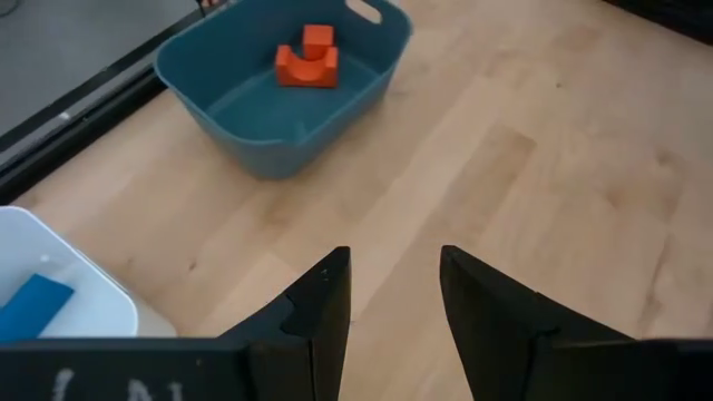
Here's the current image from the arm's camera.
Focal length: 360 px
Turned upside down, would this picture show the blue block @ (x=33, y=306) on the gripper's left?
no
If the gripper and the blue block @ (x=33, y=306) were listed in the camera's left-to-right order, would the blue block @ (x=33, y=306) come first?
yes
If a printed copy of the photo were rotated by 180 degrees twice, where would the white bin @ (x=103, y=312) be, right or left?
left
